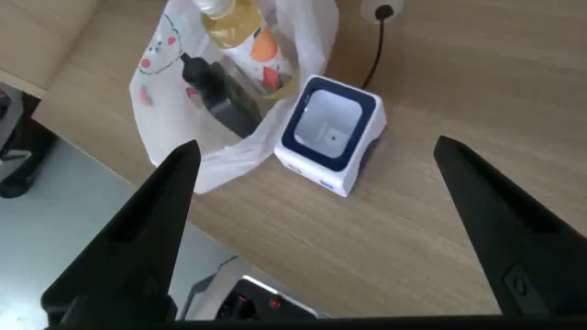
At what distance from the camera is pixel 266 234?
0.375 m

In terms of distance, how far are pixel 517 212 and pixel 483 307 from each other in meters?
0.273

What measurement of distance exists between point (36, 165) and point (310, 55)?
5.878ft

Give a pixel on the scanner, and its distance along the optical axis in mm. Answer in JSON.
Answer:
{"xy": [330, 133], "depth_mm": 326}

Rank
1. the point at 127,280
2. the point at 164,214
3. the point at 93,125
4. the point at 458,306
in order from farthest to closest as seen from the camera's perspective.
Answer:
1. the point at 93,125
2. the point at 458,306
3. the point at 164,214
4. the point at 127,280

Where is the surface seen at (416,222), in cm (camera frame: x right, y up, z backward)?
(13.8, -6.4, -32.9)

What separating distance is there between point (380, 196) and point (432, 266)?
9.0cm

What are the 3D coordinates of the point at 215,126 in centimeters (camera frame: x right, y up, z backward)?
(-11.4, 5.5, -44.3)

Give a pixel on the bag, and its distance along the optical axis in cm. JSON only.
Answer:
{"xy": [165, 82], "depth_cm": 40.7}

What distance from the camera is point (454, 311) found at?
0.973 ft

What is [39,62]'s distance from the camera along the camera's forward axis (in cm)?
60.7

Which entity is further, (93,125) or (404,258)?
(93,125)

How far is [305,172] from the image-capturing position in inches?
13.63

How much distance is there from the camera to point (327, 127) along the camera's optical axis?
0.328 metres

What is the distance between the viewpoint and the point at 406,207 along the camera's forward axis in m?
0.337

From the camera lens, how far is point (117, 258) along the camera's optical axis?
0.071 metres

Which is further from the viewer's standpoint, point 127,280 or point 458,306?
point 458,306

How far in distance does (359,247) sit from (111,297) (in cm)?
30.6

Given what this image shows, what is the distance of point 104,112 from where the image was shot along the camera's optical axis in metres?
0.527
